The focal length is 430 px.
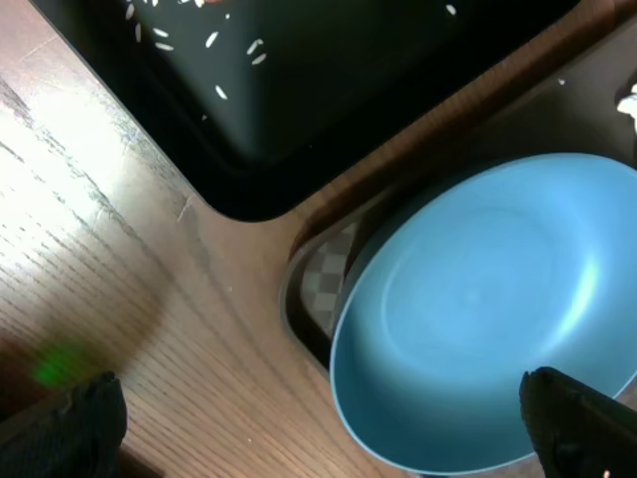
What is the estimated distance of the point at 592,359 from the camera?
0.28m

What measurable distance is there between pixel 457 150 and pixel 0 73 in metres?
0.21

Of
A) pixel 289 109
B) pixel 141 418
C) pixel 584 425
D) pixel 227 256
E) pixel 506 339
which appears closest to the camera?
pixel 584 425

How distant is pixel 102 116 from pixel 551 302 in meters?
0.28

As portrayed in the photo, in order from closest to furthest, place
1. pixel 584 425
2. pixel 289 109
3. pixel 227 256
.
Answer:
pixel 584 425 → pixel 289 109 → pixel 227 256

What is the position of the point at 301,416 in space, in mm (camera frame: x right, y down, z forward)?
(-11, 119, 288)

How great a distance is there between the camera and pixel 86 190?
0.661 feet

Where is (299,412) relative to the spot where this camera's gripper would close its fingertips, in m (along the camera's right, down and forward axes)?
(-0.012, 0.081, 0.191)

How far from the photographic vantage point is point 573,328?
28.1cm

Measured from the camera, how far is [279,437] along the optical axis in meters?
0.29

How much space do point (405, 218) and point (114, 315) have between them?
0.16 metres

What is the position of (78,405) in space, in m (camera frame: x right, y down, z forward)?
(-0.046, 0.032, 0.082)

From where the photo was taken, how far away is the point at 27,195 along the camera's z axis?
19.7 centimetres

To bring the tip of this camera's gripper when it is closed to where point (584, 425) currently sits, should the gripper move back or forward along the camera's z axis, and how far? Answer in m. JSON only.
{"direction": "back", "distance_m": 0.023}

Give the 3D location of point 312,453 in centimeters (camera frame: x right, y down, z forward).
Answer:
(-0.4, 15.2, 30.5)

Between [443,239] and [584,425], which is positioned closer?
[584,425]

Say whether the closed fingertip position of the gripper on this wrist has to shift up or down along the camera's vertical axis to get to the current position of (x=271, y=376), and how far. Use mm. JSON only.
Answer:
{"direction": "down", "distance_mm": 52}

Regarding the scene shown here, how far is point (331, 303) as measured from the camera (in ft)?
0.82

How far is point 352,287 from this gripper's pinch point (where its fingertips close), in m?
0.11

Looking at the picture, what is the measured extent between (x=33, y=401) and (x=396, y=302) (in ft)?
0.70

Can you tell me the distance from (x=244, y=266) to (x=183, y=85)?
0.10 meters

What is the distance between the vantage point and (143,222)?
213 millimetres

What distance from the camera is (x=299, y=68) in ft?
0.64

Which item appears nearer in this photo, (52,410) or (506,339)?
(52,410)

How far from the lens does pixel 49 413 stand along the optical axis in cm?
7.4

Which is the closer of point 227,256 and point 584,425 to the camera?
point 584,425

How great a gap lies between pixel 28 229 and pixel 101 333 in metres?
0.07
